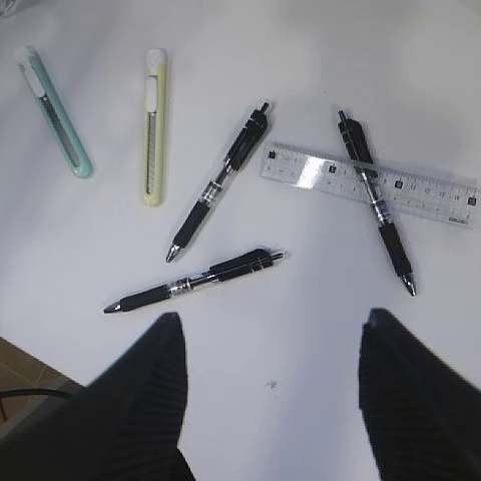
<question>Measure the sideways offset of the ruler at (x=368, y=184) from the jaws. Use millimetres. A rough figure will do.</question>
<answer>right 77 millimeters</answer>
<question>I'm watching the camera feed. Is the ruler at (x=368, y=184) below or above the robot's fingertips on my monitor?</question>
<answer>above</answer>
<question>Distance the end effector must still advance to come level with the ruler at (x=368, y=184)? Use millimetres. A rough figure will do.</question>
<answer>approx. 241 millimeters</answer>
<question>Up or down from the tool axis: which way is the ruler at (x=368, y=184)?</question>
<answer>down</answer>
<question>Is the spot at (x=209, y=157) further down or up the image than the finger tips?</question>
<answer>up</answer>
